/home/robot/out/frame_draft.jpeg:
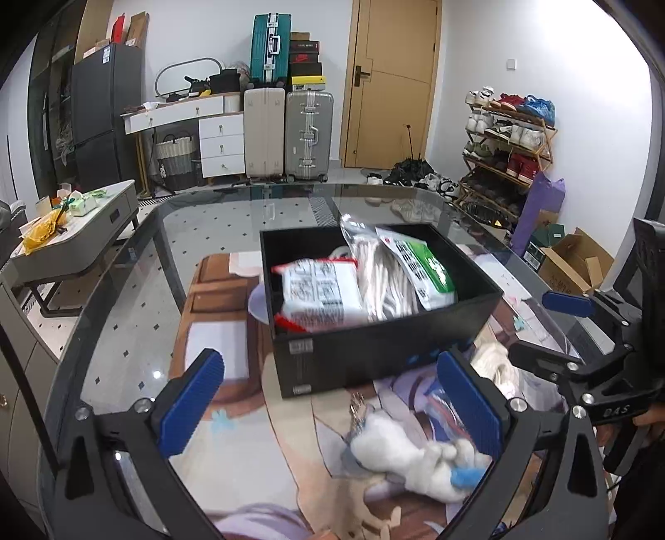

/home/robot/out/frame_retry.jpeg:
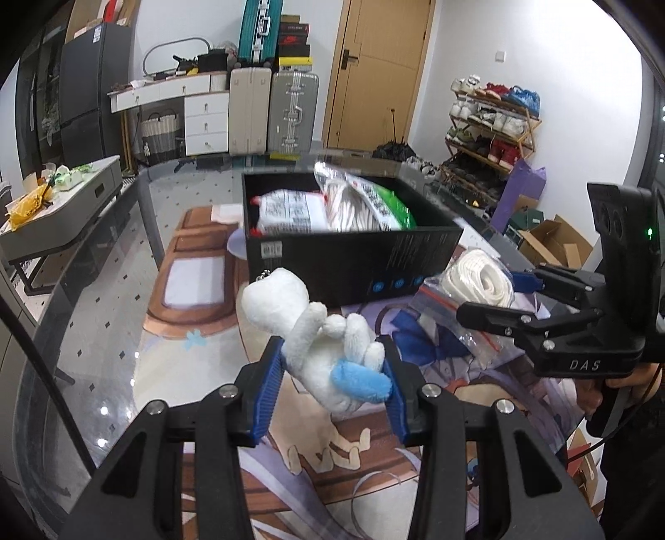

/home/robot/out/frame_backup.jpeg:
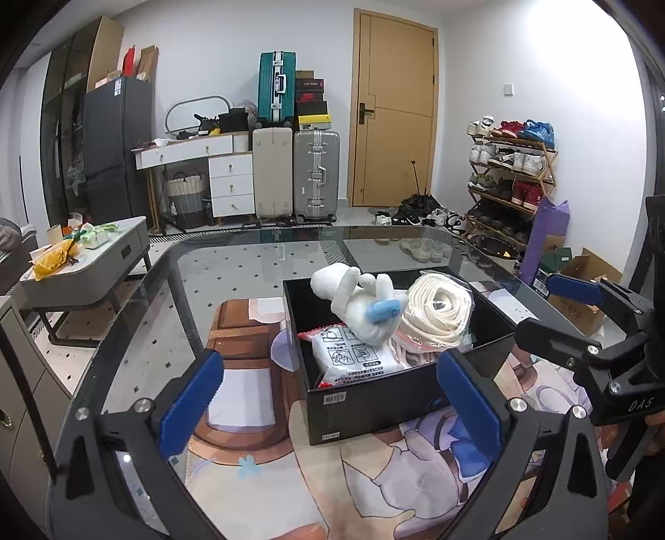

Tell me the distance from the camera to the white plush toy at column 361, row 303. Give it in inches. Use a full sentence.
The distance from the camera to the white plush toy at column 361, row 303 comes out to 6.7 inches.
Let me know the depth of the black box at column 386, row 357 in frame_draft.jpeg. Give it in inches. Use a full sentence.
The image puts the black box at column 386, row 357 in frame_draft.jpeg at a depth of 6.6 inches.
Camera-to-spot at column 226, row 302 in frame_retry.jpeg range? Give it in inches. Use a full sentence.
The spot at column 226, row 302 in frame_retry.jpeg is at a depth of 7.8 inches.
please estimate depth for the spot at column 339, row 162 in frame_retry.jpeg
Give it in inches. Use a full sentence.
The depth of the spot at column 339, row 162 in frame_retry.jpeg is 22.9 inches.
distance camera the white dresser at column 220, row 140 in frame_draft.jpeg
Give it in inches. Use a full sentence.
The camera is separated from the white dresser at column 220, row 140 in frame_draft.jpeg by 61.9 inches.
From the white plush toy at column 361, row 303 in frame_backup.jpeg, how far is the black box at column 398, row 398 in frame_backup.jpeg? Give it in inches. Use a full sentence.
Measured point to point, the white plush toy at column 361, row 303 in frame_backup.jpeg and the black box at column 398, row 398 in frame_backup.jpeg are 2.8 inches apart.
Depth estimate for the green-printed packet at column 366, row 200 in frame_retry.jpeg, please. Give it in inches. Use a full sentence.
Seen from the camera, the green-printed packet at column 366, row 200 in frame_retry.jpeg lies at a depth of 9.0 inches.
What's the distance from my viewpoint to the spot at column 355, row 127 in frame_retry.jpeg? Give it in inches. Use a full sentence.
The depth of the spot at column 355, row 127 in frame_retry.jpeg is 88.4 inches.
